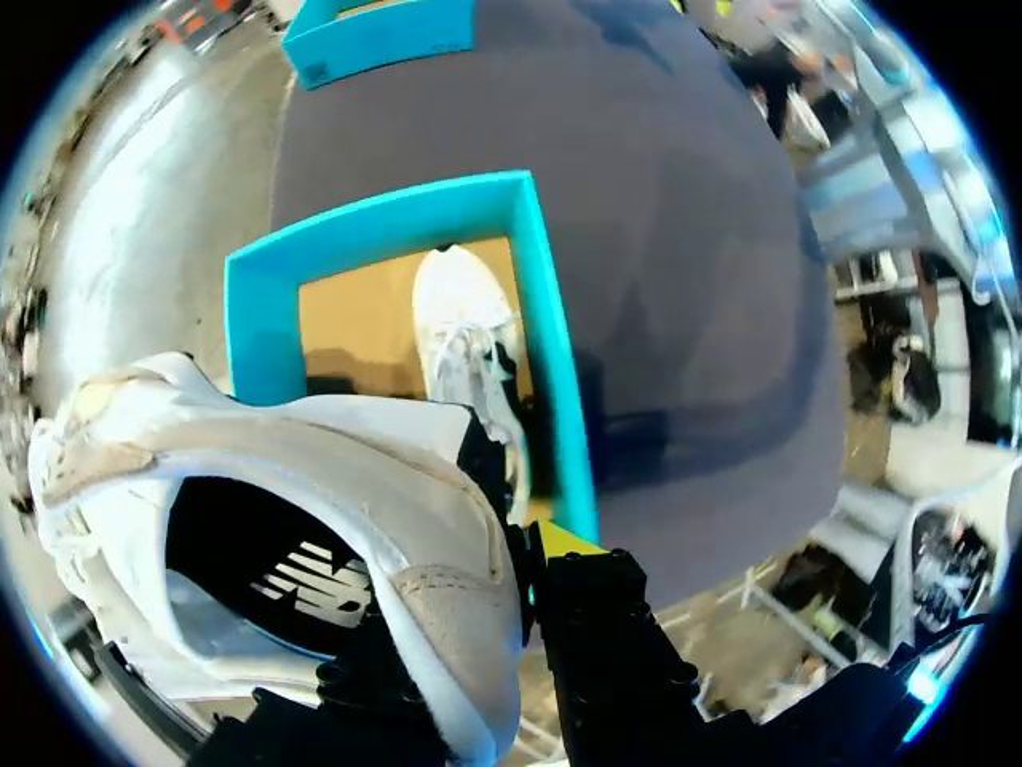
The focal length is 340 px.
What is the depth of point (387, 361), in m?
0.37
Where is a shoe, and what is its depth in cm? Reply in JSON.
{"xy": [467, 323], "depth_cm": 29.9}
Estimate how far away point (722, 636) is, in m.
1.37
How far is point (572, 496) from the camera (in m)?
0.29
